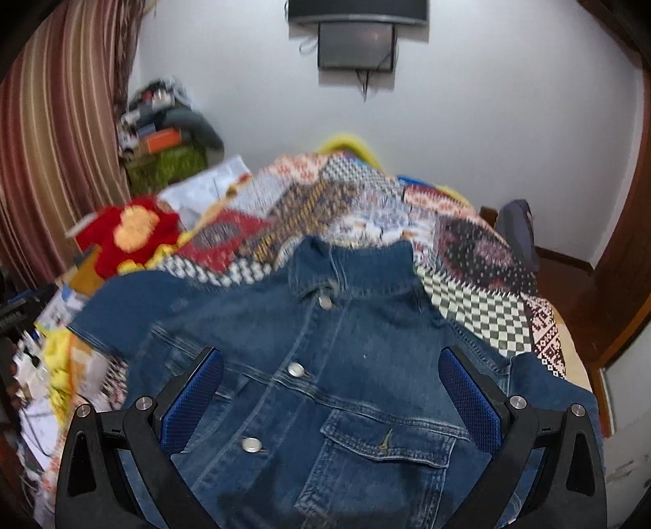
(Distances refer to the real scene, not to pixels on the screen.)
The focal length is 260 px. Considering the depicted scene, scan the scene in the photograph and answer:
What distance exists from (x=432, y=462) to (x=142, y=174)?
1861 mm

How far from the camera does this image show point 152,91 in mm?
1105

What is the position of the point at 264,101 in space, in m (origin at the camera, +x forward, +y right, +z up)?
(1.323, -0.386, 1.022)

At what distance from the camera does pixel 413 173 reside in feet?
4.600

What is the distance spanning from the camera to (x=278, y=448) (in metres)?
0.194

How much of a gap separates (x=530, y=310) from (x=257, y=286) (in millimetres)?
465

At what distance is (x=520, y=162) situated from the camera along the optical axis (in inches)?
44.12

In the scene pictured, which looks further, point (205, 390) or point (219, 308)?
point (219, 308)

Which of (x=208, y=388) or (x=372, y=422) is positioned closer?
(x=208, y=388)

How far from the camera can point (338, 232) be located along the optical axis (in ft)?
1.527

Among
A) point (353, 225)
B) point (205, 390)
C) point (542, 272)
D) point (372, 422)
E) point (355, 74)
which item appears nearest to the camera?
point (205, 390)

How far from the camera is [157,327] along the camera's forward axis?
0.326 m

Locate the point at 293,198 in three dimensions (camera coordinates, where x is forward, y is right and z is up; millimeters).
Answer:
(635, -81, 169)

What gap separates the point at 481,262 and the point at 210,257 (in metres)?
0.533

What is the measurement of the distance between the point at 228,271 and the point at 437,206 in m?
0.538

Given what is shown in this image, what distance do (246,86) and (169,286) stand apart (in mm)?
1476

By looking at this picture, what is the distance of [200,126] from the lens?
4.348 ft

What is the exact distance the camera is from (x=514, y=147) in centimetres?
108.3

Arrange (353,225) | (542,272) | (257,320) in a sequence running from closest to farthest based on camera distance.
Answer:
1. (257,320)
2. (353,225)
3. (542,272)

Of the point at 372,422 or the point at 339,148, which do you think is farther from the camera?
the point at 339,148

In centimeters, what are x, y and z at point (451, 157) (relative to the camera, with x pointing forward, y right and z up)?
(126.8, 73.0, 63.5)

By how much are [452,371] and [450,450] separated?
172mm

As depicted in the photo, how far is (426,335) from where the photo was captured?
0.304 metres
